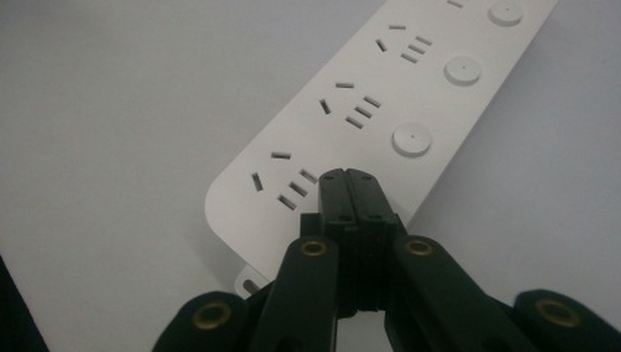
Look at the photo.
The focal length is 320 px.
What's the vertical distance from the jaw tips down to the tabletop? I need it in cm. To bring its tips level with the tabletop, the hand must descend 3.4 cm.
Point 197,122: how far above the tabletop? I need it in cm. Measured up from the tabletop, point 197,122 is at 0.0 cm.
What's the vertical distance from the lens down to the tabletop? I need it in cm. The camera is 13.9 cm above the tabletop.
